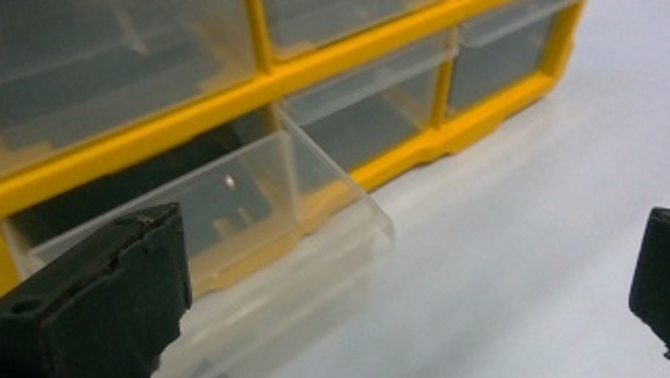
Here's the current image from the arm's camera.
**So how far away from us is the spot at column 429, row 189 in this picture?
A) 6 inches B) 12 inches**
B

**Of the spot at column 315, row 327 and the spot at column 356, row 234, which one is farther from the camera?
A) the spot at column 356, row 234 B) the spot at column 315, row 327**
B

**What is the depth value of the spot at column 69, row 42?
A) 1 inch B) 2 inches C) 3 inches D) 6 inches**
D

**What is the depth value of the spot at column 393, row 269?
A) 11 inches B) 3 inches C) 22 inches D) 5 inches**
A

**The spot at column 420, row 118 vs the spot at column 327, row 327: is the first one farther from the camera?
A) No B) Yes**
B

